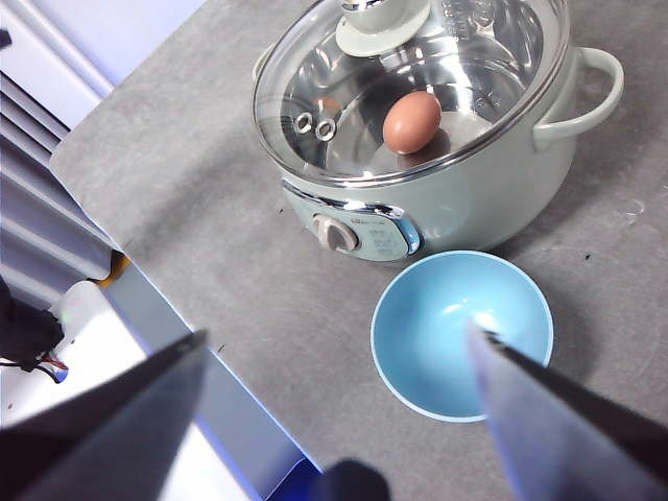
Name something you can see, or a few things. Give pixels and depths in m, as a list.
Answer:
- egg (410, 122): 0.387 m
- steamer (491, 198): 0.321 m

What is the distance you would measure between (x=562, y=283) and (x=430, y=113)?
17.0 centimetres

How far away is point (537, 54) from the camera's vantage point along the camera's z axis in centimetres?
32.6

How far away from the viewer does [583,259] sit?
36.4 centimetres

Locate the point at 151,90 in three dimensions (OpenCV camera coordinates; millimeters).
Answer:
(-301, -251, 747)

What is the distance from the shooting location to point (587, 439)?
83mm

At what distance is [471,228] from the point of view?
340mm

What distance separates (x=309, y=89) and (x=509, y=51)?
168 mm

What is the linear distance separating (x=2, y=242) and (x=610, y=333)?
61.78 inches

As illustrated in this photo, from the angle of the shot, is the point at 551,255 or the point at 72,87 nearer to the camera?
the point at 551,255

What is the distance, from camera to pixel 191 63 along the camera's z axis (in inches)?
29.33

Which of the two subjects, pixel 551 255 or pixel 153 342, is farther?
pixel 153 342

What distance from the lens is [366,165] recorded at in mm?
453

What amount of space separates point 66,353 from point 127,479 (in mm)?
519

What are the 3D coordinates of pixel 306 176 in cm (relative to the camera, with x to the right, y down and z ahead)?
(-2.5, -5.1, 33.1)

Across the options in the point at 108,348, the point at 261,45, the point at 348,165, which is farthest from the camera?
the point at 261,45

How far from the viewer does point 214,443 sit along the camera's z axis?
0.417m

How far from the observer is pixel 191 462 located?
1.362ft
